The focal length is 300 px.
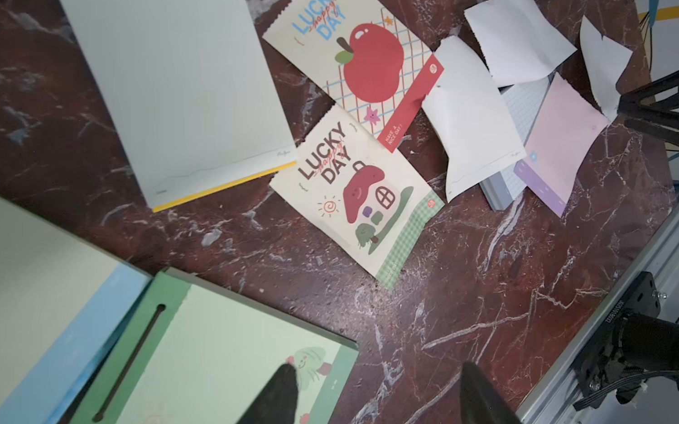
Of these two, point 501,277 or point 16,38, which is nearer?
point 16,38

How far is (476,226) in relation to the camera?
0.29 metres

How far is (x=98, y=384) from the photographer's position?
0.18 metres

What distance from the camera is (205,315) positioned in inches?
7.76

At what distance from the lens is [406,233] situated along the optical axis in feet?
0.85

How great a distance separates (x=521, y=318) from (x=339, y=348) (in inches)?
8.64

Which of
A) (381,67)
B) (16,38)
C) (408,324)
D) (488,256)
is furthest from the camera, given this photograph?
(488,256)

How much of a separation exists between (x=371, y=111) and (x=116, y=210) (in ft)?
0.57

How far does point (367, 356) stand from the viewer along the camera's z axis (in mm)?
254

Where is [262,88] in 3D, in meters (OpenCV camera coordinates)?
(-0.049, -0.076, 0.206)

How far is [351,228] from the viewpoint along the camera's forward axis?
0.24 metres

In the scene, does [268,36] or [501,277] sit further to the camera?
[501,277]

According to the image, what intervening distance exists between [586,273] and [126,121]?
48.5 cm

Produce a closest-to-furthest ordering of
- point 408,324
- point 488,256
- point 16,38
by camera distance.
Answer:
point 16,38, point 408,324, point 488,256

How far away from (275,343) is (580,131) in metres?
0.39

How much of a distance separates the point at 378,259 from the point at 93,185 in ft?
0.61

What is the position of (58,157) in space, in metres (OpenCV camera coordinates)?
(-0.151, -0.028, 0.185)

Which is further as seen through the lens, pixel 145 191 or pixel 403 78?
pixel 403 78

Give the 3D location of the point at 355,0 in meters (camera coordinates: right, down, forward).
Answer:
(0.014, -0.157, 0.238)

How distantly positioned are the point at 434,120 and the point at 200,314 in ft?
0.72

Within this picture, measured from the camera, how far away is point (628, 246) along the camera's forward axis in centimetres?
39.3

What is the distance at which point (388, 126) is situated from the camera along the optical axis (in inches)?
9.48

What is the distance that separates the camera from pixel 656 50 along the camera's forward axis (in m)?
0.43
